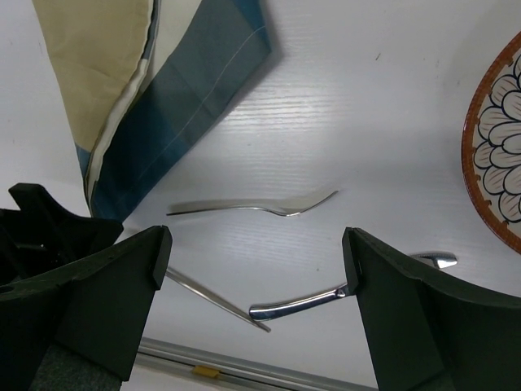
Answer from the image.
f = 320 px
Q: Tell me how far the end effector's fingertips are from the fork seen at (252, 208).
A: around 0.187 meters
